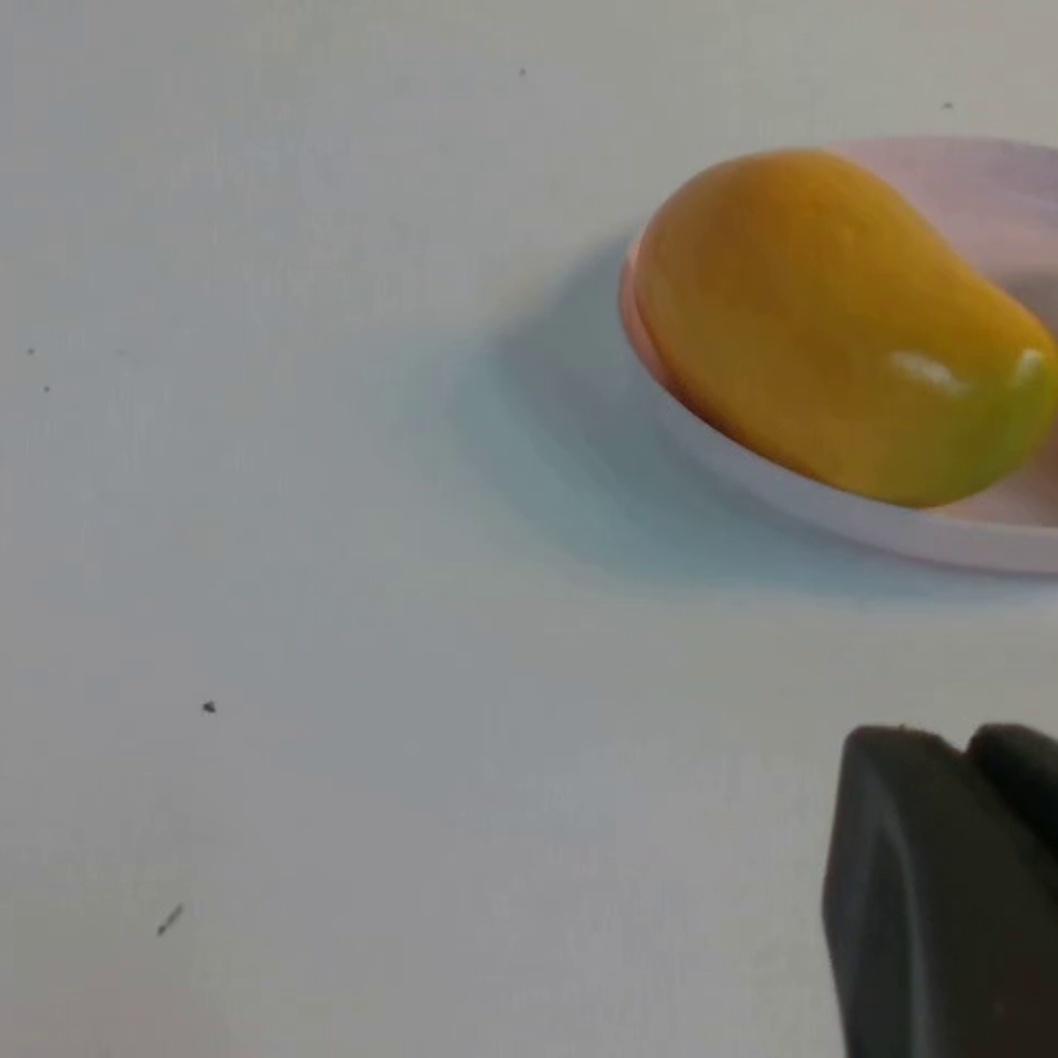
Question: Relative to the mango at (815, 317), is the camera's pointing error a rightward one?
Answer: No.

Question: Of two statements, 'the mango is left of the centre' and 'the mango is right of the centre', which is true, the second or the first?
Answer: The second.

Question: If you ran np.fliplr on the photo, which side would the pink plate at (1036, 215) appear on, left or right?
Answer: Left.

